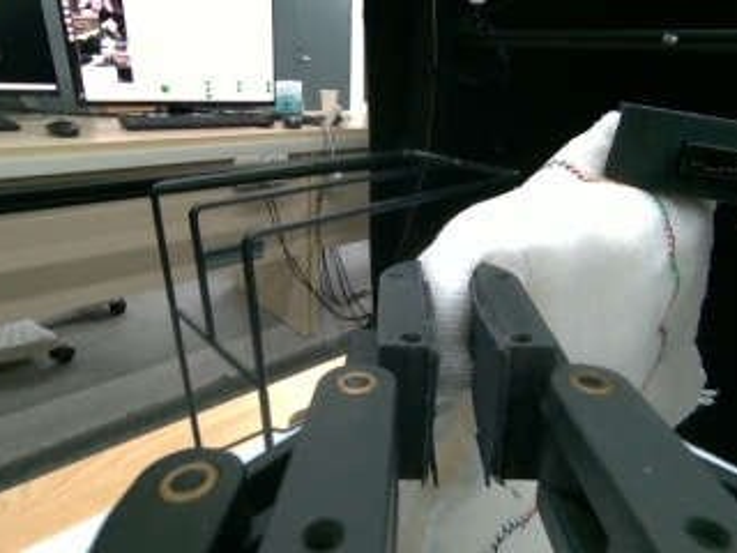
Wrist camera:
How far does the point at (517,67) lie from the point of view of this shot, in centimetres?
The camera is 132.5 cm from the point at (517,67).

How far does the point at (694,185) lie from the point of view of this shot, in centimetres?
The camera is 14.8 cm from the point at (694,185).

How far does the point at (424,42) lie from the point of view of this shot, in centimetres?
The camera is 133.0 cm from the point at (424,42).

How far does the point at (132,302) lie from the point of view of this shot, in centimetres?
The camera is 205.8 cm from the point at (132,302).

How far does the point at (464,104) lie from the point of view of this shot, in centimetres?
The camera is 144.8 cm from the point at (464,104).

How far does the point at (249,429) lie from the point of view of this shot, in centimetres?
The camera is 51.3 cm from the point at (249,429).

